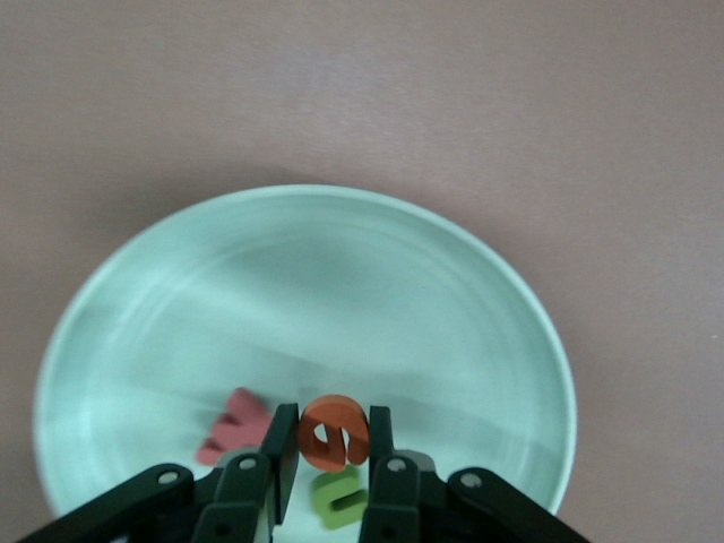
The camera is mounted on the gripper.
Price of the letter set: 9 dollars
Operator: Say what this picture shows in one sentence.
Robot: A black two-fingered gripper reaches over a pale green plate, with an orange letter-like piece between its fingers and a red and a green piece close by.
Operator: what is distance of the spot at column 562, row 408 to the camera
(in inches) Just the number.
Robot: 6.4
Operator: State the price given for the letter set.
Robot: The letter set costs 9 dollars.
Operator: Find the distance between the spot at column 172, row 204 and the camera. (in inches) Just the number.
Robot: 6.6
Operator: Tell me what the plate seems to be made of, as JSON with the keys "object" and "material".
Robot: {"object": "plate", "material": "plastic"}
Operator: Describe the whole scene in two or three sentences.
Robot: A round, pale green plate sits on a plain brownish surface. Near the bottom of the view, two black gripper fingers are on either side of an orange piece shaped like a letter. A red piece and a green piece are also visible by the gripper, over the plate.
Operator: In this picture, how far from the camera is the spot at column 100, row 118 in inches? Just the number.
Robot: 6.3
